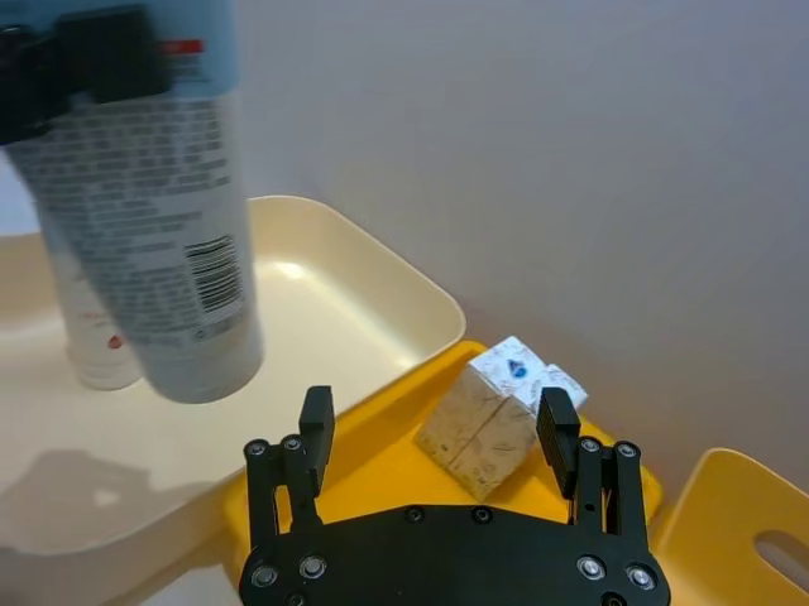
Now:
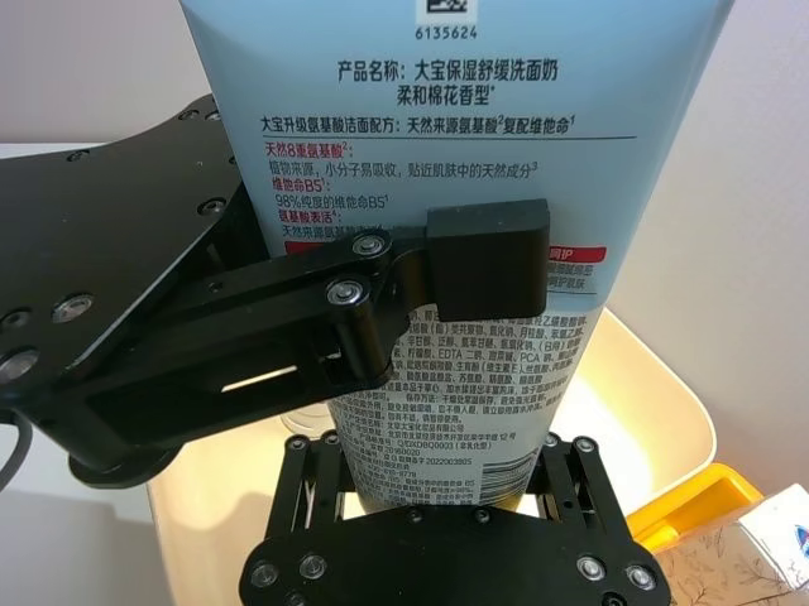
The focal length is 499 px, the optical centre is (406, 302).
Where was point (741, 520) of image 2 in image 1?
[470, 362]
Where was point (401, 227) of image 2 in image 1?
[36, 29]
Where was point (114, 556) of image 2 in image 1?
out of view
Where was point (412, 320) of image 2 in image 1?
[69, 104]
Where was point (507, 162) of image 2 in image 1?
out of view
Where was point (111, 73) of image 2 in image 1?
out of view
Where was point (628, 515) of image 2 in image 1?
[394, 383]
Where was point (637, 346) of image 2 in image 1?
[404, 267]
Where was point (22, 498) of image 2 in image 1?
out of view
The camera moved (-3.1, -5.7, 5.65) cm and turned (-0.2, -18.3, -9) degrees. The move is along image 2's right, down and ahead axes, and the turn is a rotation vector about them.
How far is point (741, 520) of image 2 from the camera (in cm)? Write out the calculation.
In image 1: (470, 362)
Lens distortion: small
With the camera's turn undone = (470, 362) rotated by (0.2, 18.3, 9) degrees = (633, 389)
Parallax in y = 389 - 520 = -131 px
Pixels from centre = 389 - 302 = 87 px
Depth = (focal length × move down - pixels from centre × move ahead) / parallax = (499 × (-5.7) - 87 × 5.65) / (-131) = (-2844.3 - 491.55) / (-131) = -3335.85 / (-131) = 25.5 cm
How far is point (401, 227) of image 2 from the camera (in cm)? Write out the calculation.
In image 1: (36, 29)
Lens distortion: small
With the camera's turn undone = (36, 29) rotated by (0.2, 18.3, 9) degrees = (278, 31)
Parallax in y = 31 - 227 = -196 px
Pixels from centre = 31 - 302 = -271 px
Depth = (focal length × move down - pixels from centre × move ahead) / parallax = (499 × (-5.7) - (-271) × 5.65) / (-196) = (-2844.3 - (-1531.15)) / (-196) = -1313.15 / (-196) = 6.7 cm
